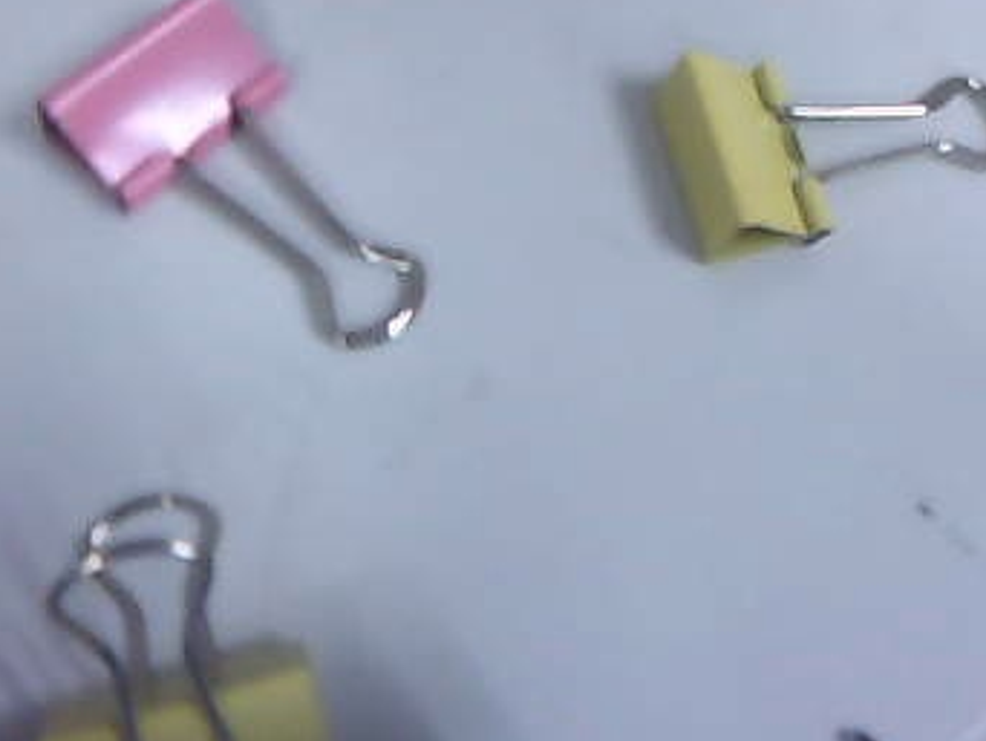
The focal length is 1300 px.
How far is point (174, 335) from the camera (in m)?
0.146
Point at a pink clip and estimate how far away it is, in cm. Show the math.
Position in the image: (168, 90)
Endpoints: (82, 157), (249, 30)
Apparent size = √((249 − 82)² + (157 − 30)²) = 210 px
Physical size ≈ 2.6 cm
Depth = focal length × physical size ÷ apparent size = 1300 × 2.6 ÷ 210 = 16.1 cm
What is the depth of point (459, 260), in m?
0.155
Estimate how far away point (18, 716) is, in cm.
12.9
